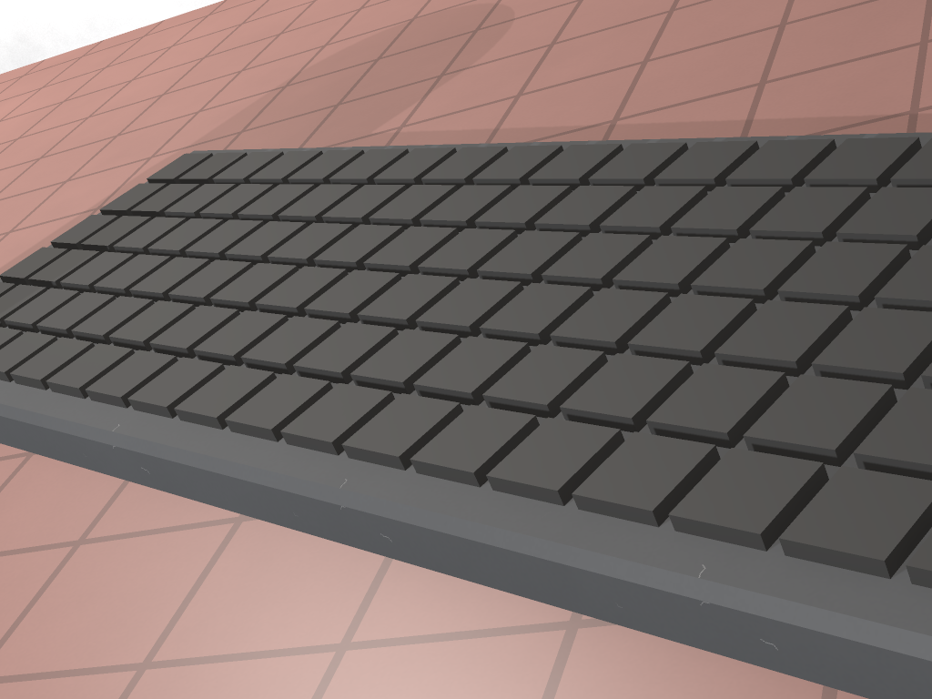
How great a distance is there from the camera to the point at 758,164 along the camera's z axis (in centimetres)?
30.6

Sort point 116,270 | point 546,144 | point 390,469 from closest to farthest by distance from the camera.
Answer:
point 390,469 < point 546,144 < point 116,270

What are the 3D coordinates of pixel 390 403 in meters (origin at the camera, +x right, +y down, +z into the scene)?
(-0.014, 0.010, 0.277)

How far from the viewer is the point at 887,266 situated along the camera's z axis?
25.1 cm

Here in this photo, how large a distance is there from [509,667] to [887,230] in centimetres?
10.1

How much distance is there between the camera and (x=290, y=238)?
379 mm

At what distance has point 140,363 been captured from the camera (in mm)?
342

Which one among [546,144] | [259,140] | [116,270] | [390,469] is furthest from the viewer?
[259,140]

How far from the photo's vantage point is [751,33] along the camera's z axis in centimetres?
42.8

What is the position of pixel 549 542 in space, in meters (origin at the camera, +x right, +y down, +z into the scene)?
(0.012, 0.029, 0.226)

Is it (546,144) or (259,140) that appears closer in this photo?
(546,144)

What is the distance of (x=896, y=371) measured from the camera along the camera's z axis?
8.79 inches

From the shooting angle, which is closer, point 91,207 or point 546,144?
point 546,144

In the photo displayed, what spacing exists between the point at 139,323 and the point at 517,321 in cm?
11.8

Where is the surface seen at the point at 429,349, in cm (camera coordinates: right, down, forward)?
(-0.7, 0.0, 29.1)

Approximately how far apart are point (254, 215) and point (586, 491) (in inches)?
7.83

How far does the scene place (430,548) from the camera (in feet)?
0.817

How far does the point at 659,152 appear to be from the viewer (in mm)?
332

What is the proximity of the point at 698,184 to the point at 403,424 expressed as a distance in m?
0.087

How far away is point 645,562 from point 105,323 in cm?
20.1

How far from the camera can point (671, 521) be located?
0.218 metres

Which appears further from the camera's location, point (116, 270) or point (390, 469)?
point (116, 270)

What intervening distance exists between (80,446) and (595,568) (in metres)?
0.157
